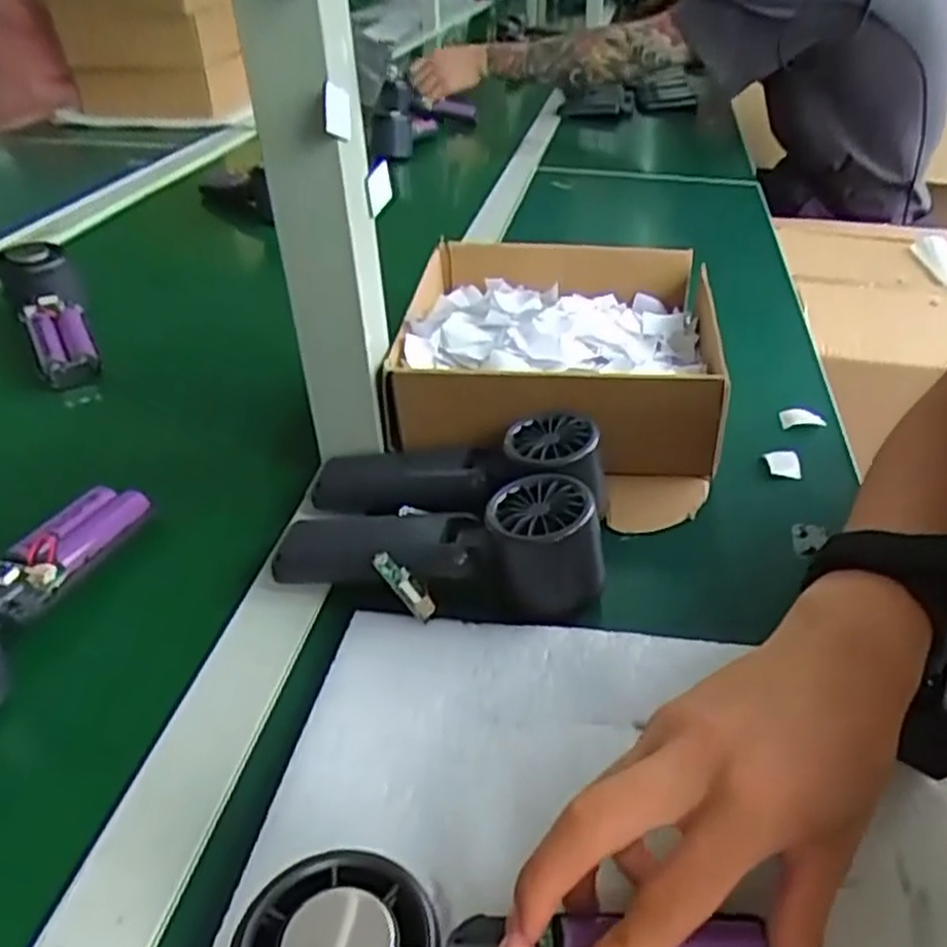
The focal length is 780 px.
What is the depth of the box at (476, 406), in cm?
56.0
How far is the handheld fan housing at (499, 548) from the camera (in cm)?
39.1
